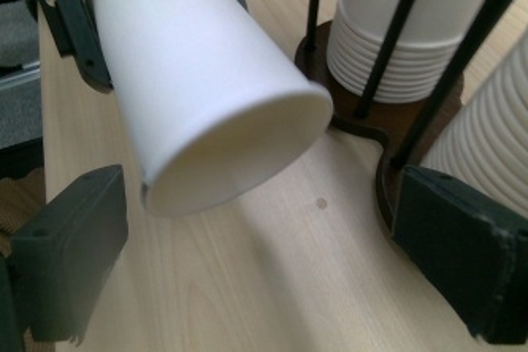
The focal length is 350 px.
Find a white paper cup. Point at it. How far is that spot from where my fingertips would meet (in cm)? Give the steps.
Where the fingertips would meet: at (256, 187), depth ≈ 11.2 cm
White paper cup: at (225, 111), depth ≈ 8.4 cm
Ahead = object depth − fingertip depth = 8.4 − 11.2 = -2.8 cm
Right of the fingertips ≈ -1.0 cm
Down from the fingertips ≈ -2.1 cm
Straight-line distance = √(ahead² + right² + down²) = √((-2.8)² + (-1.0)² + (-2.1)²) = 3.6 cm
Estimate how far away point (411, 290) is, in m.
0.163
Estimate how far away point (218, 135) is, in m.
0.090
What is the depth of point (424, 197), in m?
0.083
